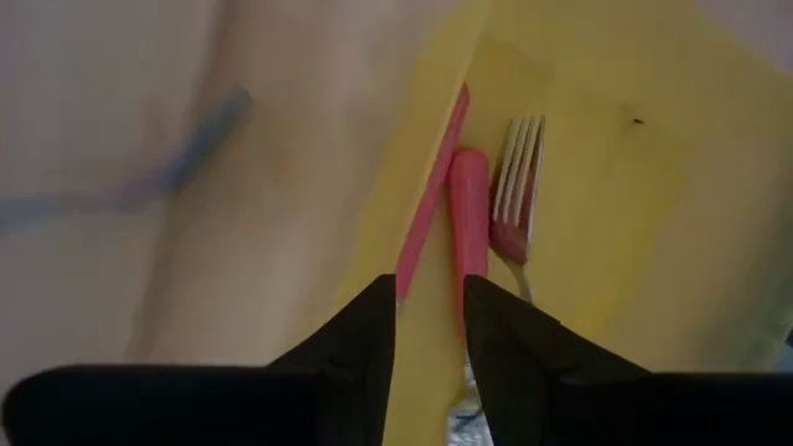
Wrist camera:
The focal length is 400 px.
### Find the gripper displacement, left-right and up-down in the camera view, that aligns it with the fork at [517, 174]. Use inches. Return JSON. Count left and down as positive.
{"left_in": -1.8, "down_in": -0.5}

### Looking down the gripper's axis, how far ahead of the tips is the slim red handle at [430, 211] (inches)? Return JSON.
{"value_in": 3.1}

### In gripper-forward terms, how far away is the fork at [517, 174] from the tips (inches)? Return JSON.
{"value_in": 3.7}

